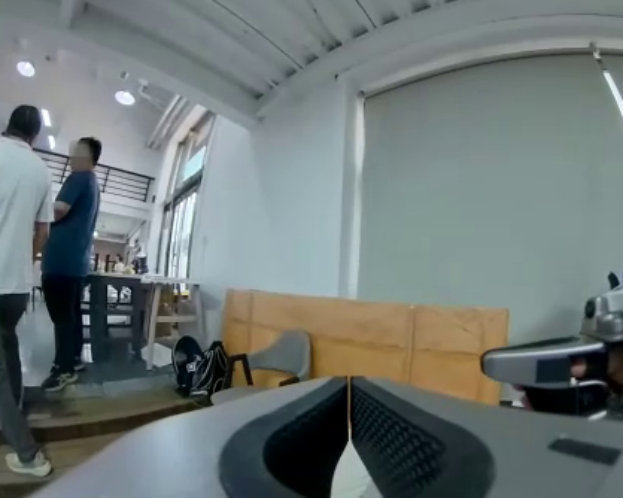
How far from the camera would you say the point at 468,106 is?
1.06m

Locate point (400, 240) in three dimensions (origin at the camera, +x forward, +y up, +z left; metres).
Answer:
(1.257, 0.052, -0.519)

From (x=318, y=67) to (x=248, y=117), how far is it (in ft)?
2.83

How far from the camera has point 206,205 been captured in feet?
9.07

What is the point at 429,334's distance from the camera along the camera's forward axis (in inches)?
34.30

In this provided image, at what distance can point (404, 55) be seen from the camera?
4.002ft

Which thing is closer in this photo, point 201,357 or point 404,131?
point 404,131

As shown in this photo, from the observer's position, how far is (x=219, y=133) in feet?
9.70

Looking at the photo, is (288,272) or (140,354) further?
(140,354)

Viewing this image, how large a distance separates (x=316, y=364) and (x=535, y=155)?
1.71 meters

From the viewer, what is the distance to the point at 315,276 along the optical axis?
4.598 ft

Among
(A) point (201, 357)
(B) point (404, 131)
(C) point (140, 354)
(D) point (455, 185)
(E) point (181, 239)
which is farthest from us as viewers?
(E) point (181, 239)

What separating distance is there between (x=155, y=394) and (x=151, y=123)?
22.060 feet

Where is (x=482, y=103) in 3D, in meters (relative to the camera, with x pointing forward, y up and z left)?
(1.009, 0.916, -1.000)

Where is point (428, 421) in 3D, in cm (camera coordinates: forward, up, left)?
(6.0, -6.1, -4.0)

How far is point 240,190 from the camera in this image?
7.276ft

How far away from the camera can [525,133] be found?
0.84m

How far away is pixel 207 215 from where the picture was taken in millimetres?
2674

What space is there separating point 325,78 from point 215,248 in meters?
1.95

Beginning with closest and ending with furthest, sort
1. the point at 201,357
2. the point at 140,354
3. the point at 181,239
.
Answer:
1. the point at 201,357
2. the point at 140,354
3. the point at 181,239

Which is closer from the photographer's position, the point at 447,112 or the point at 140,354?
the point at 447,112

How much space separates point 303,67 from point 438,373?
95.57 inches

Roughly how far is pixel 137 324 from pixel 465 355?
2537 mm
